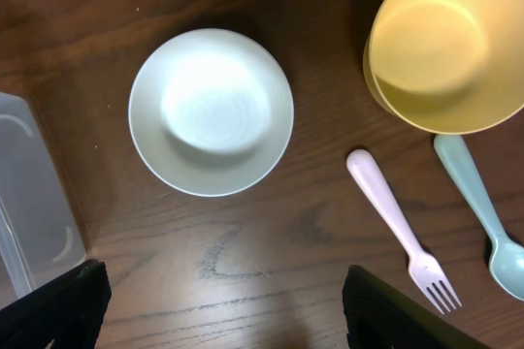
1. Need the left-right offset of the yellow cup wrt the fingertips. Round it.
right: 18 cm
2. What's the left-right separation from the fingertips to the white plastic utensil seen at <428, 275>? Round it.
right: 18 cm
3. How far must the end effector move forward until its tips are level with the white plastic utensil seen at <428, 275>? Round it.
14 cm
